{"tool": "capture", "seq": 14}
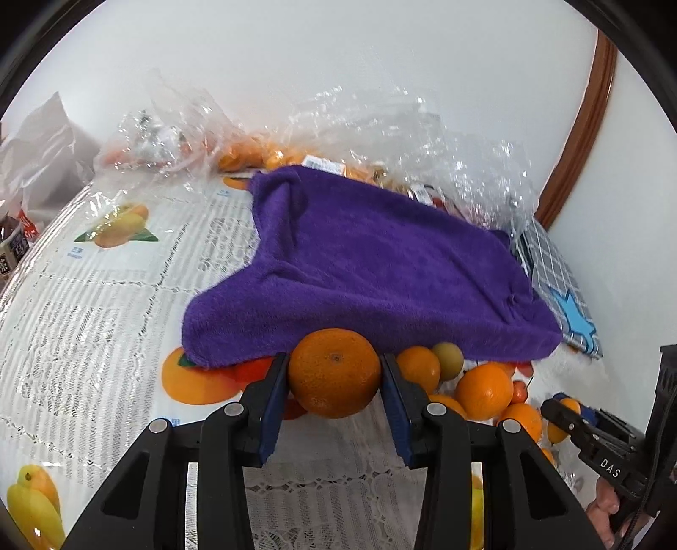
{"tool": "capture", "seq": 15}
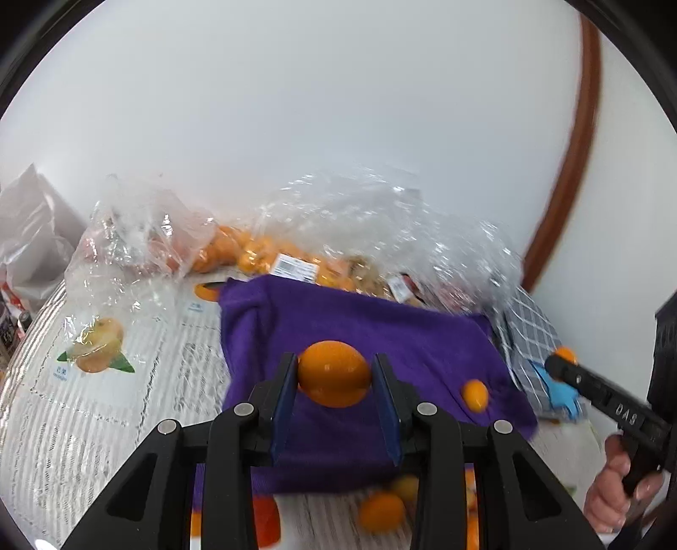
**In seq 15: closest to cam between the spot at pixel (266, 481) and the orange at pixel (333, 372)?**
the orange at pixel (333, 372)

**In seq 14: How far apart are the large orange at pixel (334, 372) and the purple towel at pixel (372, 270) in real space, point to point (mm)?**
141 millimetres

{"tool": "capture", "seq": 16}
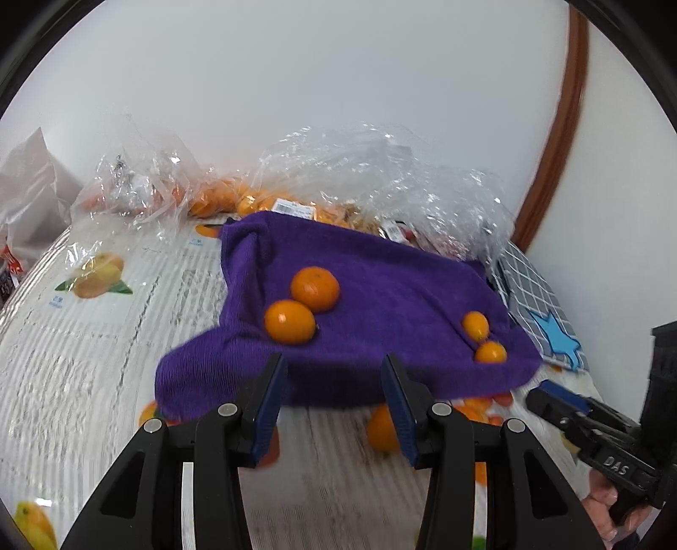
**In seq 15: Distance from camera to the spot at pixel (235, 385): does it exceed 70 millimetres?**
yes

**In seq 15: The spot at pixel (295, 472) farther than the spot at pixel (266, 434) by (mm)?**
62 millimetres

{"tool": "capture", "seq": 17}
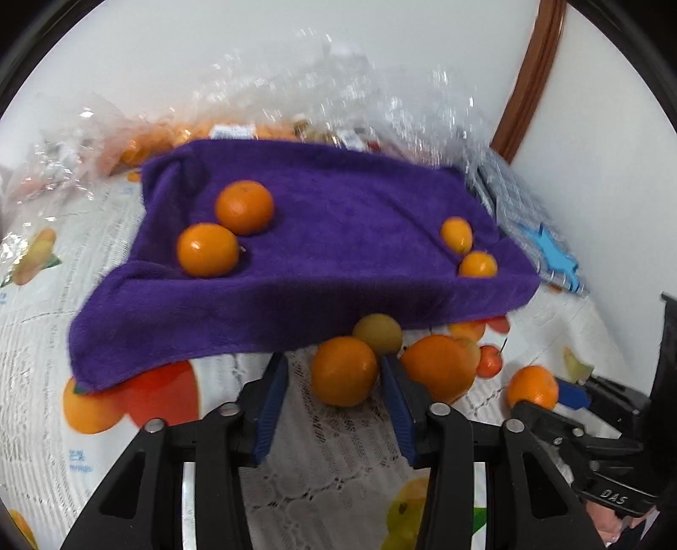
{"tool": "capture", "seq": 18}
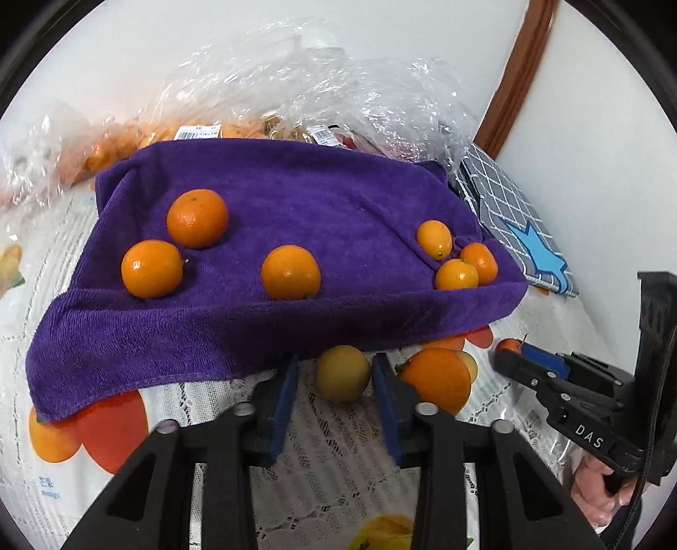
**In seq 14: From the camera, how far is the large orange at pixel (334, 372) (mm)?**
102 millimetres

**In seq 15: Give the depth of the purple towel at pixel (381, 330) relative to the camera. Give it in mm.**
331 millimetres

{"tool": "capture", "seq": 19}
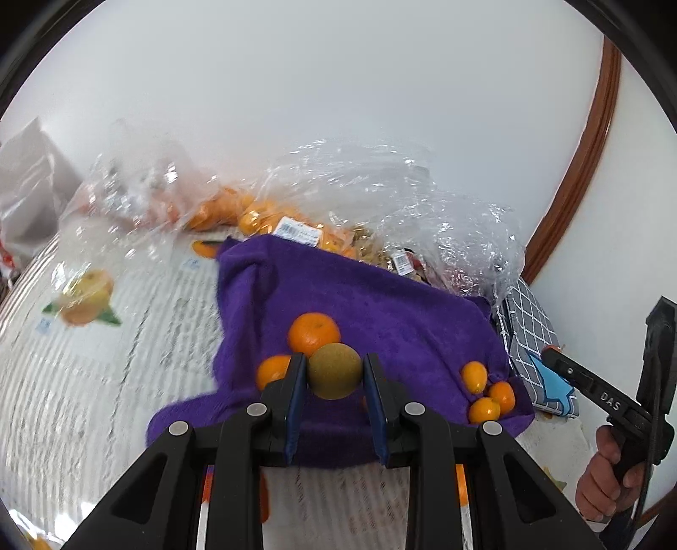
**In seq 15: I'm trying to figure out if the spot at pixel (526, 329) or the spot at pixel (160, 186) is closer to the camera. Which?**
the spot at pixel (160, 186)

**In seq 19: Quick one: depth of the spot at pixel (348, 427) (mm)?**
143 millimetres

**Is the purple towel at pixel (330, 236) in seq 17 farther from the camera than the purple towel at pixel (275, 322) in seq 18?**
yes

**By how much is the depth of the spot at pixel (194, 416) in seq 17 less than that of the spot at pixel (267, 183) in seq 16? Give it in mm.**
250 millimetres

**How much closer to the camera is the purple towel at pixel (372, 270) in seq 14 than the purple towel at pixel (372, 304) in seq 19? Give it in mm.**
86 millimetres

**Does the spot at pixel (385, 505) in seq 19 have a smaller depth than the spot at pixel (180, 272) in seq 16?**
yes

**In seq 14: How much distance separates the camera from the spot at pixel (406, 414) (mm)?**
74 millimetres

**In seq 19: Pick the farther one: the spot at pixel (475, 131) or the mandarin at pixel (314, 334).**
the spot at pixel (475, 131)

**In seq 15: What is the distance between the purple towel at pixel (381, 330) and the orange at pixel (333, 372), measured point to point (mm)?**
233 millimetres

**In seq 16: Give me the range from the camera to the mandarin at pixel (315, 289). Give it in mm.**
214 millimetres

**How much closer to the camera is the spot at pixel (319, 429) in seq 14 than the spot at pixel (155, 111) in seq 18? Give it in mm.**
81 millimetres

